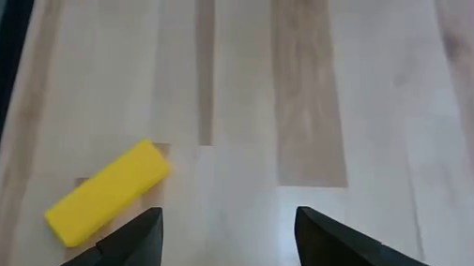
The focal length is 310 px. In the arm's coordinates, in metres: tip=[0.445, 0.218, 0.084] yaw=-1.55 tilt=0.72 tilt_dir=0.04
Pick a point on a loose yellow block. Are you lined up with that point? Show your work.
Loose yellow block: at (109, 192)
Spot straight below the gripper: (217, 246)
Gap right in the picture ≈ -0.064 m
Gap up in the picture ≈ 0.028 m
Picture right, in the arm's axes = (cos(yaw), sin(yaw)) = (cos(-1.55), sin(-1.55)) = (0.021, -1.000)
Picture up, in the arm's axes = (-sin(yaw), cos(yaw)) = (1.000, 0.021)
Move = gap right × picture right + gap up × picture up = -0.064 × (0.021, -1.000) + 0.028 × (1.000, 0.021) = (0.027, 0.065) m
New position = tip + move = (0.445, 0.218) + (0.027, 0.065) = (0.472, 0.283) m
Distance to move = √(0.027² + 0.065²) = 0.070 m
Lined up (within 0.02 m)? 0.070 ≥ 0.02, so no
